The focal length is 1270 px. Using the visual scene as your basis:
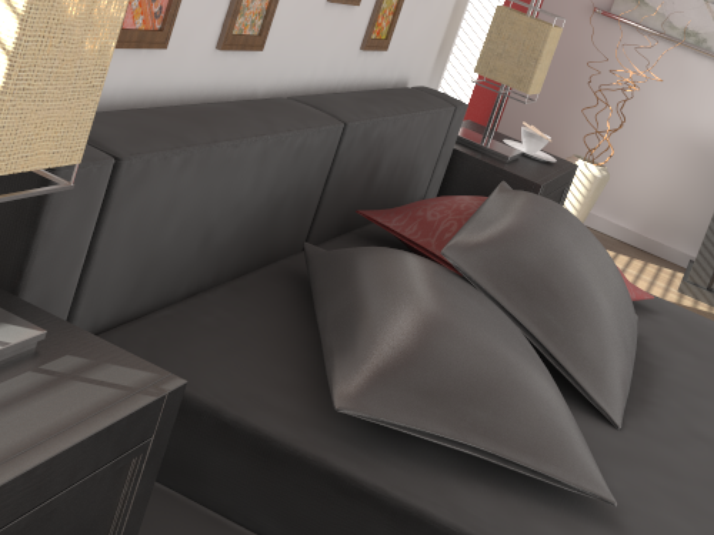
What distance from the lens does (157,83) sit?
83.1 inches

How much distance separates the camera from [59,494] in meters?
1.23

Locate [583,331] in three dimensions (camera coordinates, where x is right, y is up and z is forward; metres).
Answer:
(0.40, -0.11, 2.23)

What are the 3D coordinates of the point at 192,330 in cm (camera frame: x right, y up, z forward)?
(-25, -9, 191)

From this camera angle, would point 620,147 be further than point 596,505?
Yes

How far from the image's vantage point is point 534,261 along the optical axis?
225 centimetres

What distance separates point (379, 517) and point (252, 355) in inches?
15.0

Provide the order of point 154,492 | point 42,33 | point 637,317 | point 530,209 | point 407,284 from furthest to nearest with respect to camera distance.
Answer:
point 637,317 → point 530,209 → point 407,284 → point 154,492 → point 42,33

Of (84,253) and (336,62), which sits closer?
(84,253)

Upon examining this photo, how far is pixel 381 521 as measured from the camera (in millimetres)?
1620

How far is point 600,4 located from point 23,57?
4.65m

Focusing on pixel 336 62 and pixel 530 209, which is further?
pixel 336 62

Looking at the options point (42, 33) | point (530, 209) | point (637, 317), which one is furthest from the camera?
point (637, 317)

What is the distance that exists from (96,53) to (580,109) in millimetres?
4529

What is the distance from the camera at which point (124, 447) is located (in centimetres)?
134

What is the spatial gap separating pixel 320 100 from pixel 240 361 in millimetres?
911

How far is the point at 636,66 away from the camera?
17.9 ft

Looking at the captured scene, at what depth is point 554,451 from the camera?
1788 mm

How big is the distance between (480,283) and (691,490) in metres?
0.49

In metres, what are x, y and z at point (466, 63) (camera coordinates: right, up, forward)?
(0.43, 0.80, 4.89)

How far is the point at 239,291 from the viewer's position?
2.15m

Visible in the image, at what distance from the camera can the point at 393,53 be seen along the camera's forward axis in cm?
332

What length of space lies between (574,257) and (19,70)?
4.64 ft
